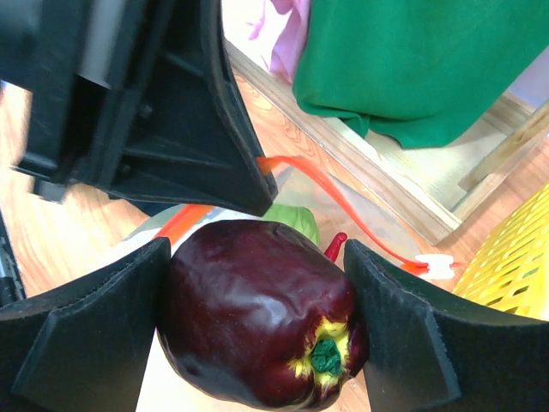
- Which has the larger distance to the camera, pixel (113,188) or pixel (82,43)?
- Pixel (113,188)
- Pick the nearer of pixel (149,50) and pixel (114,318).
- Pixel (114,318)
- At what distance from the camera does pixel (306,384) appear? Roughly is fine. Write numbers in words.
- Four inches
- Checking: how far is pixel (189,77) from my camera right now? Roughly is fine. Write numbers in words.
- Five inches
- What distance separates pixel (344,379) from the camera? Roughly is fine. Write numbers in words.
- Four inches
